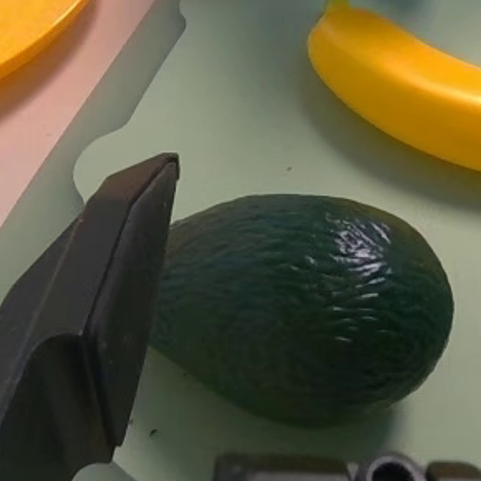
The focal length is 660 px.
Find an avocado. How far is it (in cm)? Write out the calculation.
Position in the image: (306, 304)
Opposite edges: (285, 421), (324, 197)
Span in the image = √((324 − 285)² + (421 − 197)²) = 227 px
Physical span ≈ 5.3 cm
Distance from the camera = focal length × physical span ÷ span in the image = 660 × 5.3 ÷ 227 = 15.4 cm
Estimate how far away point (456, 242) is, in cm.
21.8
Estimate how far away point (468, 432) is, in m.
0.18
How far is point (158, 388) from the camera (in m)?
0.19
